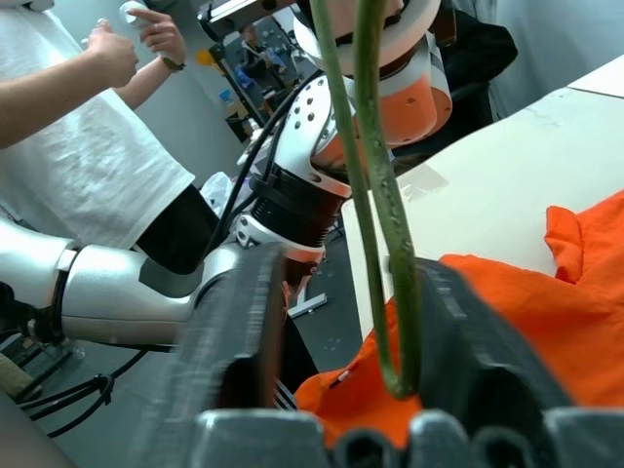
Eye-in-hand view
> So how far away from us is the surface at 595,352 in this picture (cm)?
23.7 cm.
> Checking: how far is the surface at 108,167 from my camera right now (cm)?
79.8 cm.
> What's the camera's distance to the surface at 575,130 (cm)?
49.4 cm.
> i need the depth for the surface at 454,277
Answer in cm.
7.8 cm.
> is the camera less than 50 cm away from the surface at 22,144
No.
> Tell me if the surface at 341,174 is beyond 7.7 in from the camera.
Yes.
